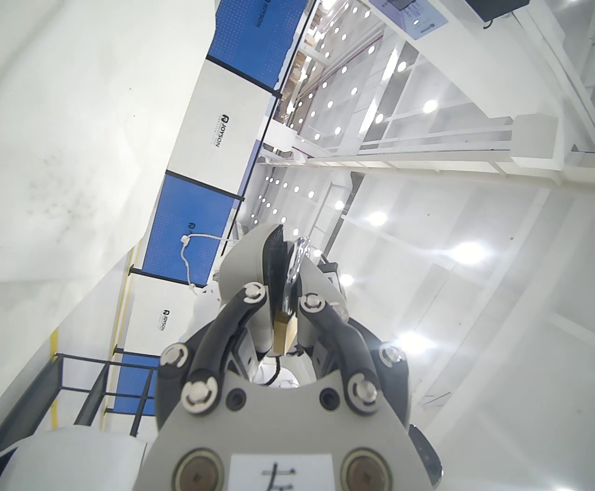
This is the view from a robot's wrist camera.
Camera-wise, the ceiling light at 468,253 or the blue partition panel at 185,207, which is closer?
The blue partition panel.
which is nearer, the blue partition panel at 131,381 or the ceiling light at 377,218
The blue partition panel.
